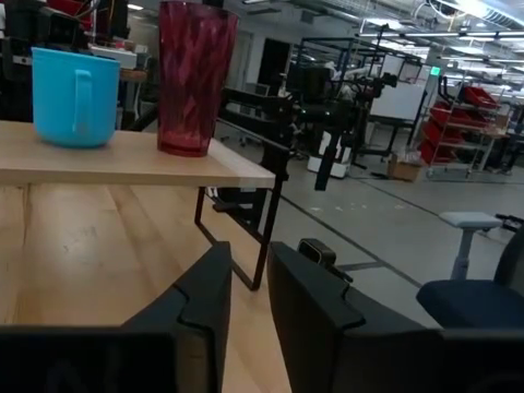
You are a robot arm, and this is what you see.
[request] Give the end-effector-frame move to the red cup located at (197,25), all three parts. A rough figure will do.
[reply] 0.04 m left, then 0.10 m up, then 0.30 m forward
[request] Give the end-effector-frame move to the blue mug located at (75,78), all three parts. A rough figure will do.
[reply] 0.15 m left, then 0.05 m up, then 0.25 m forward
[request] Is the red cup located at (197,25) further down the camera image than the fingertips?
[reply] no
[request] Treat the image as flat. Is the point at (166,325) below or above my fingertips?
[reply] below
